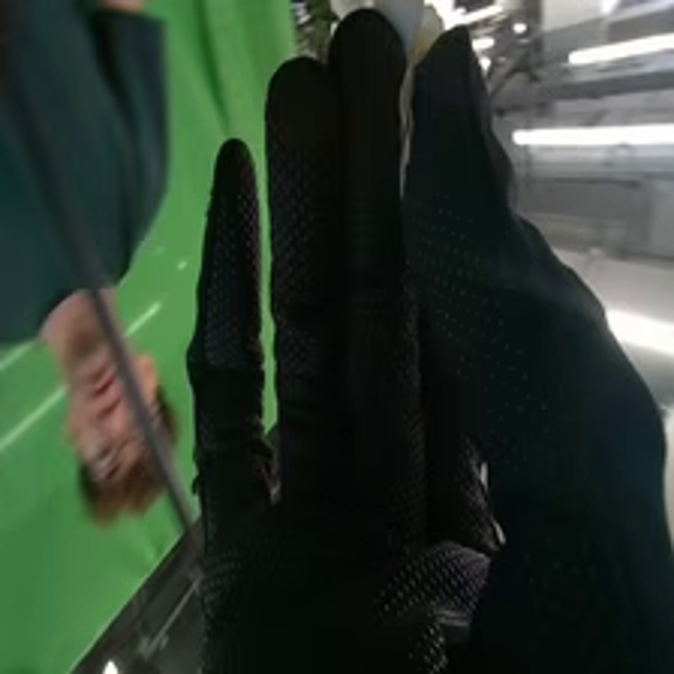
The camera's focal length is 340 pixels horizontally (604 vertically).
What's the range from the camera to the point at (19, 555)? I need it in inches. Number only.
41.7
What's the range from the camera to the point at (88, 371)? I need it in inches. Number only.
26.2
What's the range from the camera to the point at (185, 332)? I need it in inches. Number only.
50.1
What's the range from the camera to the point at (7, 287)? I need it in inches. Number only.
24.4
